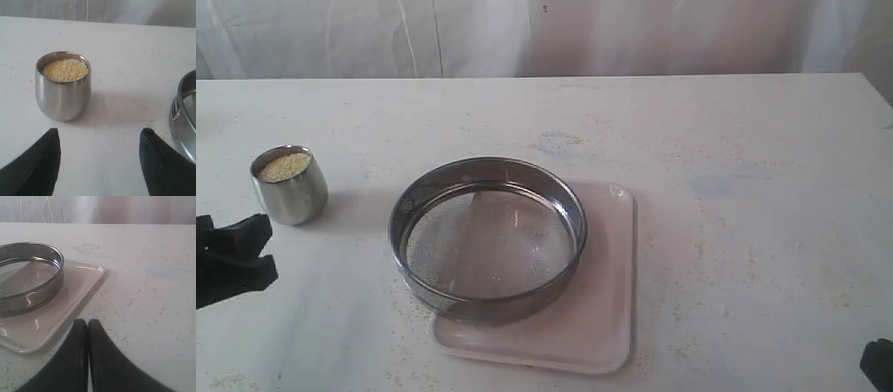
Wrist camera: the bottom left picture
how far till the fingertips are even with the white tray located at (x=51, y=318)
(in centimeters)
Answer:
Around 22.9 cm forward.
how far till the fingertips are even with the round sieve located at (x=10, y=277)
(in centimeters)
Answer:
Around 36.7 cm forward.
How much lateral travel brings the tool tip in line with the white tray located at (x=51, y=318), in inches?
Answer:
Around 2.0 in left.
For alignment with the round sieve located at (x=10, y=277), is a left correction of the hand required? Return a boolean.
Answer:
true
